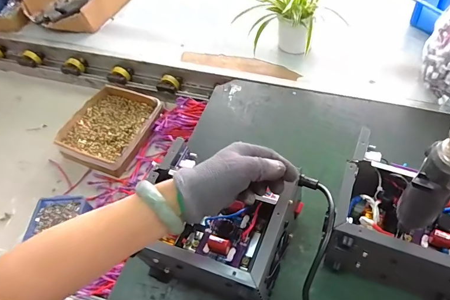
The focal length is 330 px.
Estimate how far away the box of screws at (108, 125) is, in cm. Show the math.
Opposite edges: (130, 90), (90, 169)
Real size ≈ 22.3 cm
Apparent size = √((130 − 90)² + (169 − 90)²) = 89 px
Distance = focal length × real size ÷ apparent size = 330 × 22.3 ÷ 89 = 82.7 cm
